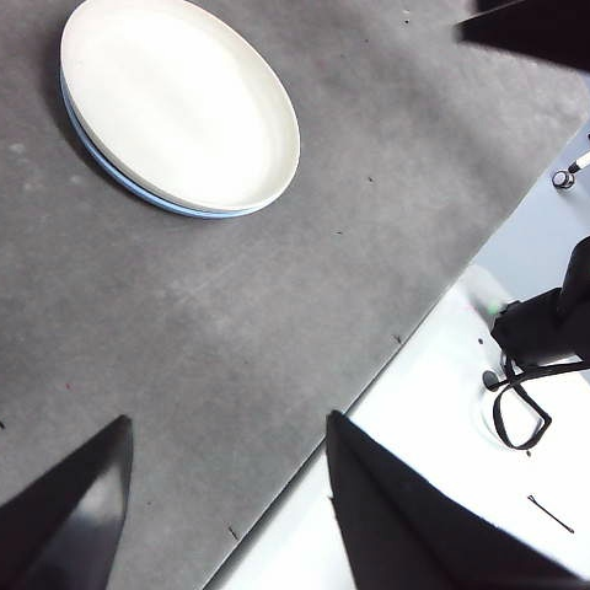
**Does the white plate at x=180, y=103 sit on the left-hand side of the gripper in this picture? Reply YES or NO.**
YES

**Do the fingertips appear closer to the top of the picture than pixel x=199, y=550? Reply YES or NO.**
YES

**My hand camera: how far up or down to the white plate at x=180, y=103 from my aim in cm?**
up 5.8 centimetres

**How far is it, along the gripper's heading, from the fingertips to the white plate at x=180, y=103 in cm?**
38.6 centimetres

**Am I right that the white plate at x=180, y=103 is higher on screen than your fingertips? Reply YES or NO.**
YES

